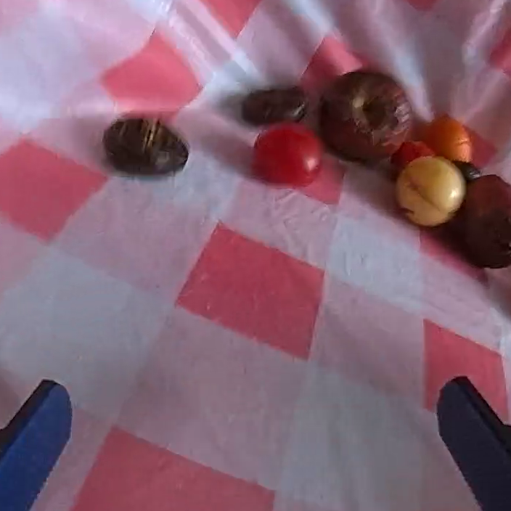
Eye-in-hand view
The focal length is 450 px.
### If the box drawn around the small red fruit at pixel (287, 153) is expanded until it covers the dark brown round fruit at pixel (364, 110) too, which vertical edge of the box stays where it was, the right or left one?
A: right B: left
B

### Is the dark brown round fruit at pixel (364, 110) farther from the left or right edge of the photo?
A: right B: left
B

